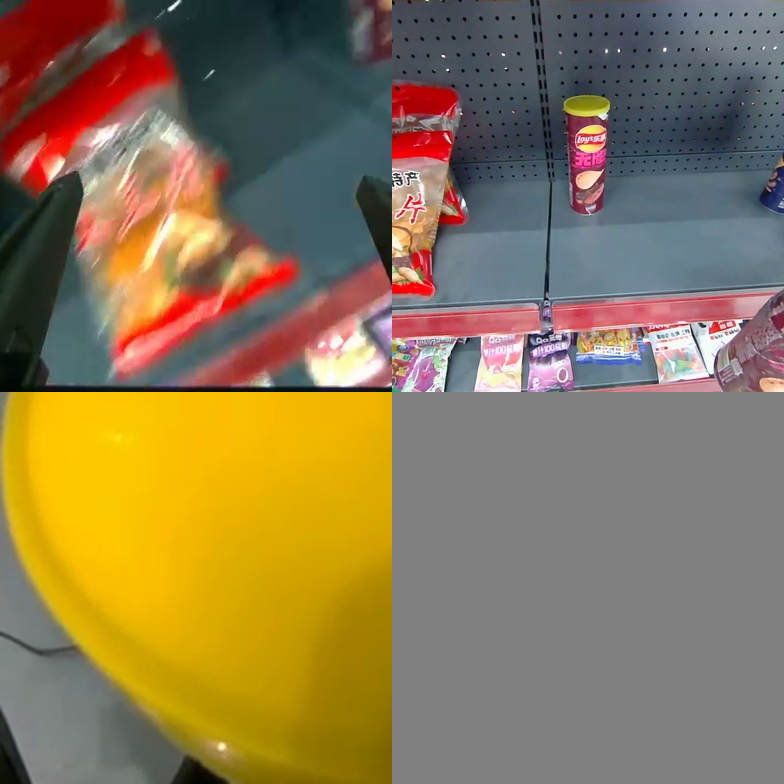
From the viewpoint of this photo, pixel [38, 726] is 133 cm away.
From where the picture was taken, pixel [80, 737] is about 130 cm away.
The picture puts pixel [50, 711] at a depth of 134 cm.
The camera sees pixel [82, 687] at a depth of 136 cm.
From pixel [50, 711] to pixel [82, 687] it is 7 cm.
